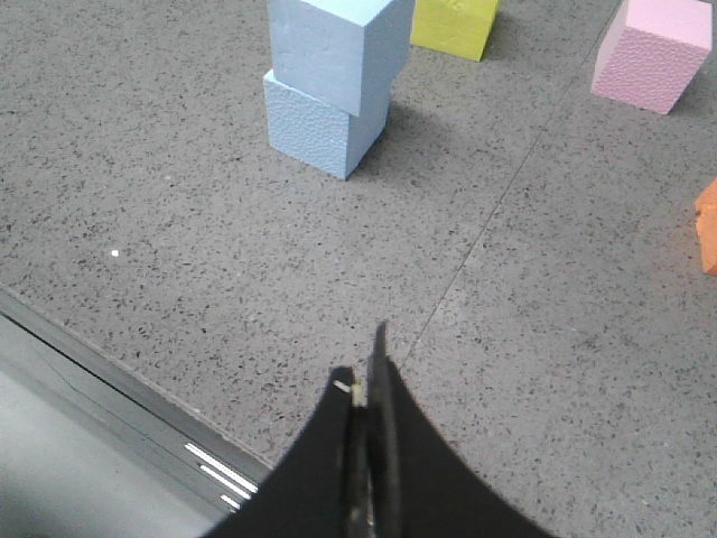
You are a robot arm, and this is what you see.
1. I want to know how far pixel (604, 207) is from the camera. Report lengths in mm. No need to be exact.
371 millimeters
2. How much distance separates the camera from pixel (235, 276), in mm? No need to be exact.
322 millimeters
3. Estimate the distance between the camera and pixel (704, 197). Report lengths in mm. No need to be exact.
368 millimeters
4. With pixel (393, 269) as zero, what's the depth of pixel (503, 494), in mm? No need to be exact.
-67 millimeters
